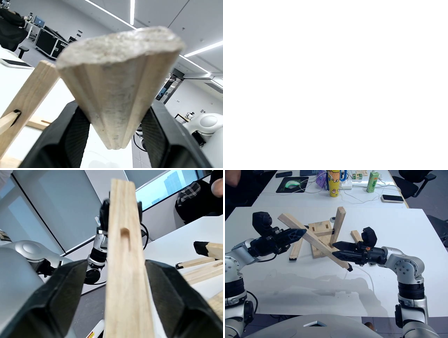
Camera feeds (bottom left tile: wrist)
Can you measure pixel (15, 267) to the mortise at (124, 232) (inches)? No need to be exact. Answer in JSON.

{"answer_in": 8}

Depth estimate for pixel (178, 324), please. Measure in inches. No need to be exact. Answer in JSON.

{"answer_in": 2}

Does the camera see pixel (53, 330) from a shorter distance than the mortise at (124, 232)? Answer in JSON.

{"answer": true}

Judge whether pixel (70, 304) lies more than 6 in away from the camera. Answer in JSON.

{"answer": false}

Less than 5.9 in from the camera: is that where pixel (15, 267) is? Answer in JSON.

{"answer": false}

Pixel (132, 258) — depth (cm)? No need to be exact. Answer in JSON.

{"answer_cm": 10}

